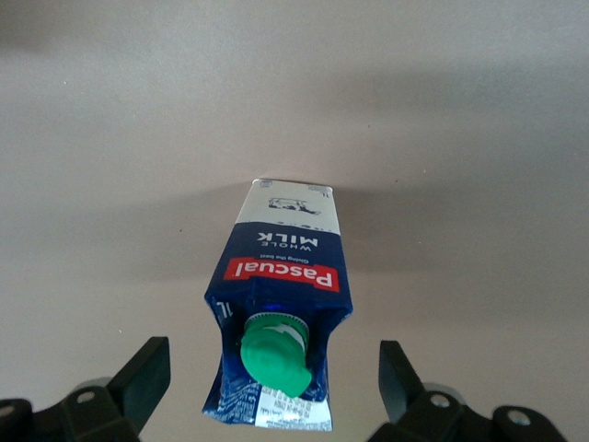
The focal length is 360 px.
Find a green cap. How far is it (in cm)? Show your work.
Location: (274, 341)
Edge pixels: (276, 313), (276, 389)
Size in the image = 389 - 313 = 76 px
Actual size ~ 3.4 cm
Depth = focal length * actual size / size in the image = 360 * 3.4 / 76 = 16.1 cm
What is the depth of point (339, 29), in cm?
28.7
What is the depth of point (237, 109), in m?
0.313
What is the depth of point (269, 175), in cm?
33.6
